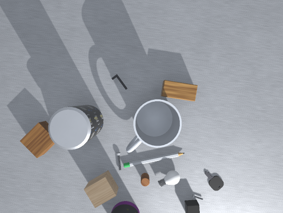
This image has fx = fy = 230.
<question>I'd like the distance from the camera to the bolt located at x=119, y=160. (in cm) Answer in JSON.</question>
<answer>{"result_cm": 46.7}</answer>
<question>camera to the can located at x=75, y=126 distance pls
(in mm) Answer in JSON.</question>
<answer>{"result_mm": 350}</answer>
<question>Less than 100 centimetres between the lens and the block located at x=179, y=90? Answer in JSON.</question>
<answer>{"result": true}</answer>
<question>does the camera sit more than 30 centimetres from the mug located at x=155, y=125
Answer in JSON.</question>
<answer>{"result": true}</answer>
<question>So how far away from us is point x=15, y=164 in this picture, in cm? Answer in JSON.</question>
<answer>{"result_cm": 47.6}</answer>
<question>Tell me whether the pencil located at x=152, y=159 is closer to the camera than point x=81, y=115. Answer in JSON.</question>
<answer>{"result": false}</answer>
